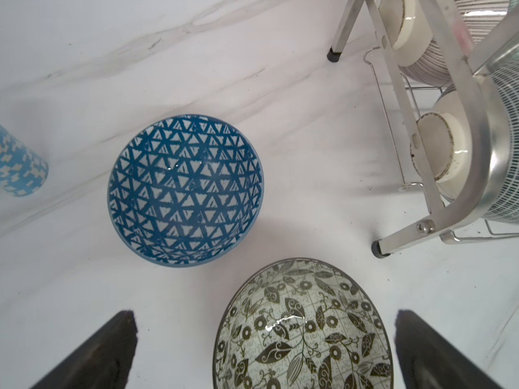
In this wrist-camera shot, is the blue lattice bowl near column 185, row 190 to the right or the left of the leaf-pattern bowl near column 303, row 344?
left

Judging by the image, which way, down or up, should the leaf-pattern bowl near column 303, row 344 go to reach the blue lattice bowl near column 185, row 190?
up

